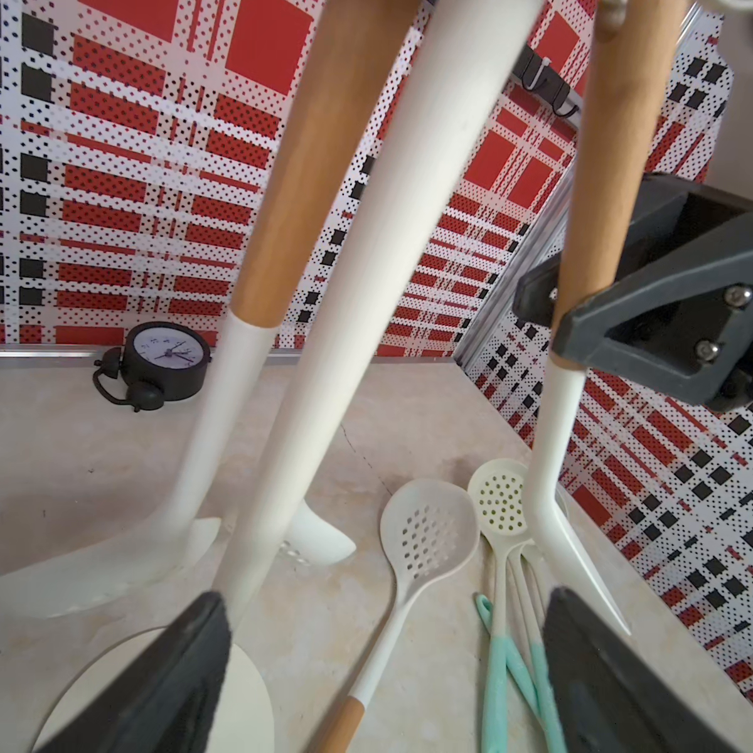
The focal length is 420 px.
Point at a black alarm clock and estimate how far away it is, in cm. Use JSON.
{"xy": [162, 359], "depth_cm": 46.9}
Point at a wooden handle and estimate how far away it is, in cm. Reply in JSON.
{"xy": [635, 45], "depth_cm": 9.7}
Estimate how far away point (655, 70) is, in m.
0.100
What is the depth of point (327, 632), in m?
0.368
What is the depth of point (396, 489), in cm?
53.9
